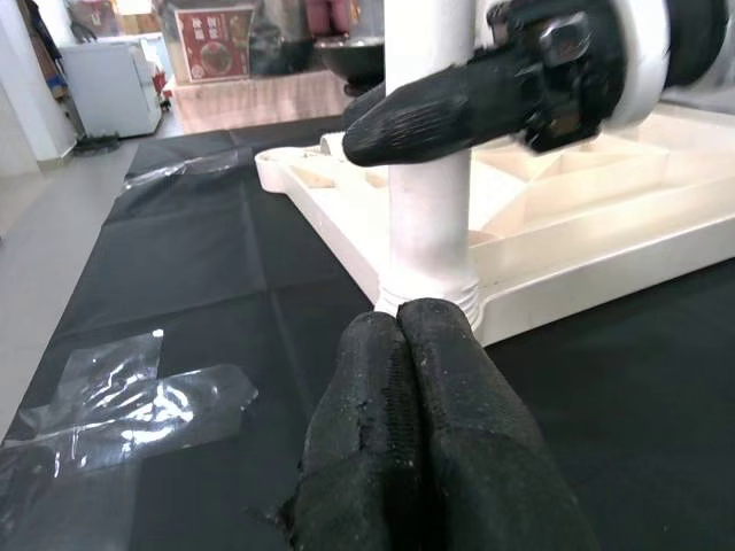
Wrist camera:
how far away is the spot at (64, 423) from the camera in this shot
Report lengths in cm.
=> 24.5cm
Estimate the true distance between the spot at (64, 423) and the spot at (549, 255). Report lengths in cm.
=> 29.2cm
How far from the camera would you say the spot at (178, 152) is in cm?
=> 66.8cm
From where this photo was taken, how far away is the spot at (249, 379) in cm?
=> 26.3cm
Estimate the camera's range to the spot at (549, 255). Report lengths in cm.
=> 29.8cm
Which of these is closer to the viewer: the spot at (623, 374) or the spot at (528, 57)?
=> The spot at (528, 57)
